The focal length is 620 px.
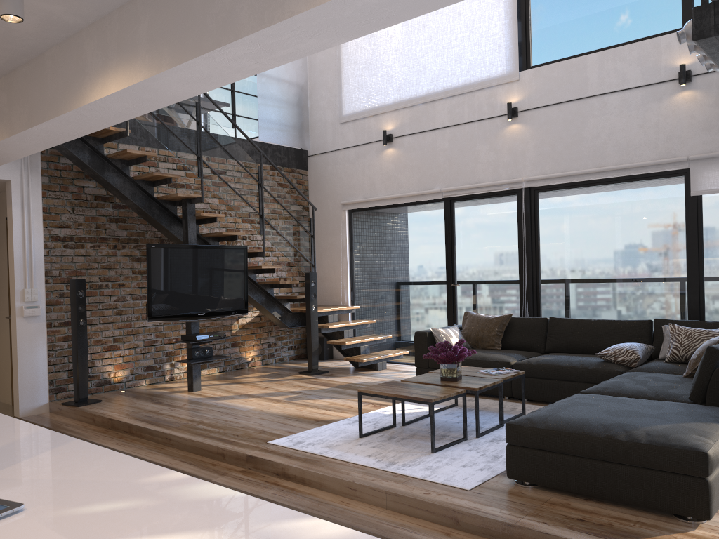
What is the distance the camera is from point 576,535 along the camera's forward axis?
2734 mm

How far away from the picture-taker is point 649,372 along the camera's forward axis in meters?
4.80

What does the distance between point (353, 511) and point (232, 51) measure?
241cm

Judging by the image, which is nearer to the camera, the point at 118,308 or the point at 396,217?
the point at 118,308

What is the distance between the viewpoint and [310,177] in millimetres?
8840

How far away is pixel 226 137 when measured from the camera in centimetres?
661

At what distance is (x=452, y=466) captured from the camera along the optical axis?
373 centimetres

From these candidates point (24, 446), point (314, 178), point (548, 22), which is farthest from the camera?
point (314, 178)

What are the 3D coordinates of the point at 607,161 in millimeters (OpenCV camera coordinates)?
(2442, -1158, 6143)

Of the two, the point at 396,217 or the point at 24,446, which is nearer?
the point at 24,446

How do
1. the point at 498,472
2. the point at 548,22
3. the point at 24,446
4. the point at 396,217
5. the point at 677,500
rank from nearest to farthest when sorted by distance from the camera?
the point at 24,446 → the point at 677,500 → the point at 498,472 → the point at 548,22 → the point at 396,217

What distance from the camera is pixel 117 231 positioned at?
6689 mm

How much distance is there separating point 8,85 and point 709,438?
4.89 m

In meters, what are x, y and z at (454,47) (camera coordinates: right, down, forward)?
(1.11, -2.69, 7.23)

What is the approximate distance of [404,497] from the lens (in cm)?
328

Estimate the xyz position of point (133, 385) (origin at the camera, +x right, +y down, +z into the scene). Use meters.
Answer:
(-2.47, 1.16, 6.80)

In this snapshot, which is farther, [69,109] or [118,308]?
[118,308]

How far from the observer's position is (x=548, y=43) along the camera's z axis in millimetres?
6576

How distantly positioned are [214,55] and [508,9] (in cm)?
488

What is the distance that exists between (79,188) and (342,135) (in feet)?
11.4

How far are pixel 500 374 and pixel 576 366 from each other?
788 millimetres

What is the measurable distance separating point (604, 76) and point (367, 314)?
4.01 m

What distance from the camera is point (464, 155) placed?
7198 millimetres
